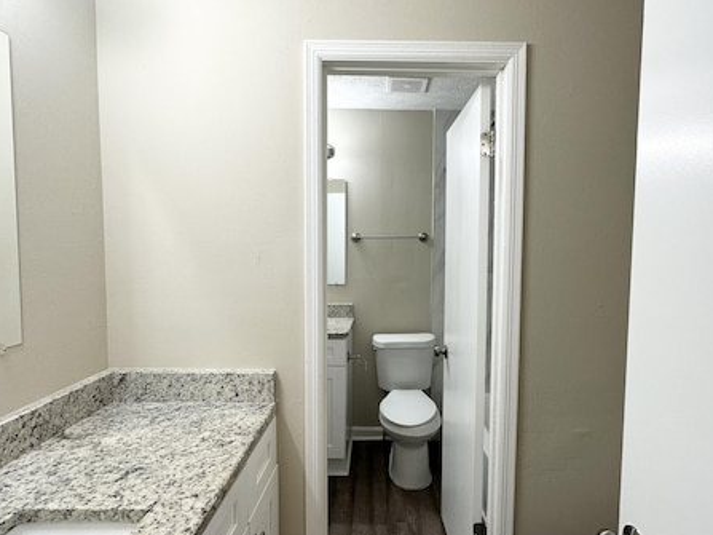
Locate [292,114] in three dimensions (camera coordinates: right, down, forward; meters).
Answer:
(-0.20, -0.49, 1.35)

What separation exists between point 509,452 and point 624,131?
1.13 m

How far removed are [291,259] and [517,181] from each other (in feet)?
2.57

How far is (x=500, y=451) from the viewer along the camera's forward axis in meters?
1.35

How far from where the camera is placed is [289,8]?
4.39 ft

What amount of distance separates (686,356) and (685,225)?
6.9 inches

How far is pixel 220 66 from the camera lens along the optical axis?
135 centimetres

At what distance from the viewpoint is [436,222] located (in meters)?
2.88

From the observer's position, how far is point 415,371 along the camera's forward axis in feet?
8.76

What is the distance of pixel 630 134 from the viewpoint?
4.30 ft

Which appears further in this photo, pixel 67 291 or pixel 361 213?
pixel 361 213

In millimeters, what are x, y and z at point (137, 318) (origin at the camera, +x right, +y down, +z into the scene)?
(-724, 172, 1412)

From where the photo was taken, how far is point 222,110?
1.36 m

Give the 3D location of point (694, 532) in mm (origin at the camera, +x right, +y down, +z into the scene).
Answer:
(430, 336, 490)

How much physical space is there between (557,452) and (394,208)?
6.28 feet

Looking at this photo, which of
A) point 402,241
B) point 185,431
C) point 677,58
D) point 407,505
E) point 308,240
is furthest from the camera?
point 402,241

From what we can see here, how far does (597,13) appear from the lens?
4.28 feet

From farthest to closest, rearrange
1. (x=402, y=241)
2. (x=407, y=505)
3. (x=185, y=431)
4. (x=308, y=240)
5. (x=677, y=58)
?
(x=402, y=241), (x=407, y=505), (x=308, y=240), (x=185, y=431), (x=677, y=58)

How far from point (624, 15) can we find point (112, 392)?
207 cm

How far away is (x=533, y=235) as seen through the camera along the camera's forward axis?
1338 millimetres

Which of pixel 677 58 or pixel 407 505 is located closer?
pixel 677 58

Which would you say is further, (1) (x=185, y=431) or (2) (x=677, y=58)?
(1) (x=185, y=431)

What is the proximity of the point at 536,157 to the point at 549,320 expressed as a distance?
54cm
